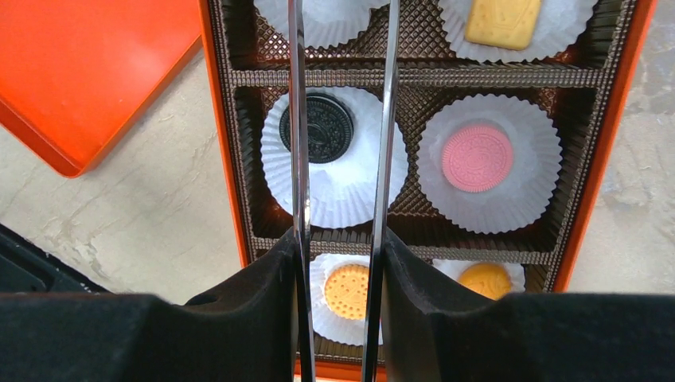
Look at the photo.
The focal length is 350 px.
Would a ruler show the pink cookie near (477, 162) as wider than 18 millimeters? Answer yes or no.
Yes
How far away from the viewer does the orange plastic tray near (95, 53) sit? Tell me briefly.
Looks like 233 millimeters.
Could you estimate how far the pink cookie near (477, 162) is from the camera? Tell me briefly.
Approximately 220 millimeters.
